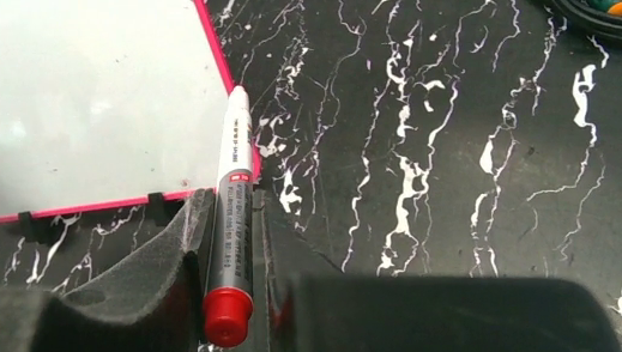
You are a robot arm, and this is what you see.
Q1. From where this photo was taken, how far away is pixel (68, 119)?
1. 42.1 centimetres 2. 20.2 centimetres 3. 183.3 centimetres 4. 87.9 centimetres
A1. 1

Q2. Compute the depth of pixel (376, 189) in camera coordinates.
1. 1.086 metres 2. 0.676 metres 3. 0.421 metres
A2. 3

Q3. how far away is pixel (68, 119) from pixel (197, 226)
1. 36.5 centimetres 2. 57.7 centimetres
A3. 1

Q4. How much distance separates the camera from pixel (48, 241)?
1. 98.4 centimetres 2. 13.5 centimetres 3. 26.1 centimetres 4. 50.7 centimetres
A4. 4

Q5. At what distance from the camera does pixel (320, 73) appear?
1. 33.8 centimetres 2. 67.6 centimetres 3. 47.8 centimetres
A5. 3

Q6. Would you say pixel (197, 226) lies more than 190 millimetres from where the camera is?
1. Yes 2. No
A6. 2

